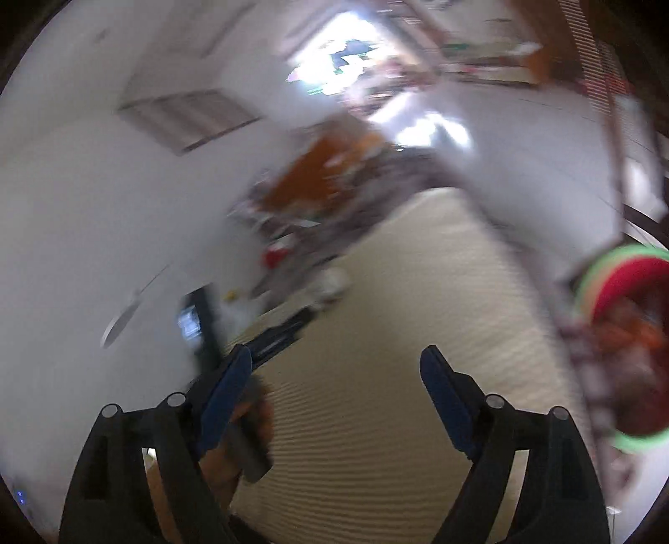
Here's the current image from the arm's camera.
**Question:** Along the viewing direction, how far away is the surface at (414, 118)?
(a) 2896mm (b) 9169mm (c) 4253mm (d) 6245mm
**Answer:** (a) 2896mm

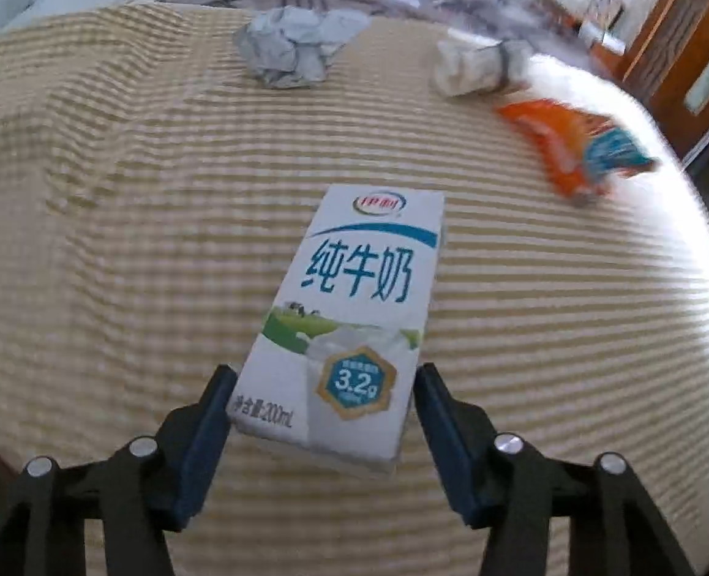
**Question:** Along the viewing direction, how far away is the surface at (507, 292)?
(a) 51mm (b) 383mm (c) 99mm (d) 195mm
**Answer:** (d) 195mm

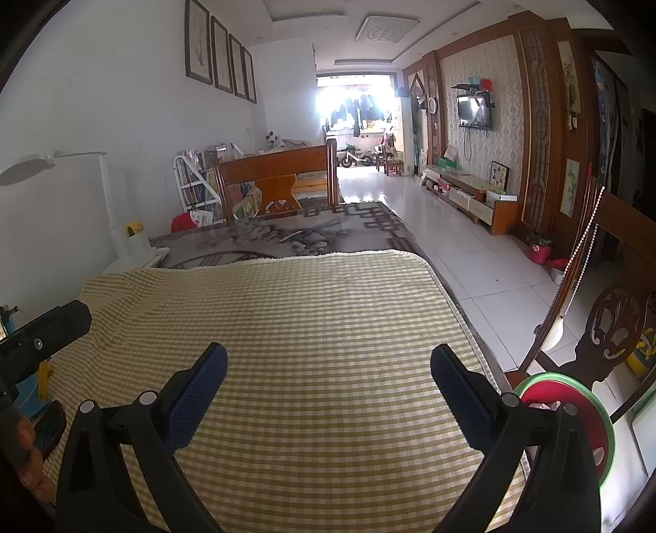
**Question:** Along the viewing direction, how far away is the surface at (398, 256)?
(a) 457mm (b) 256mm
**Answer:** (a) 457mm

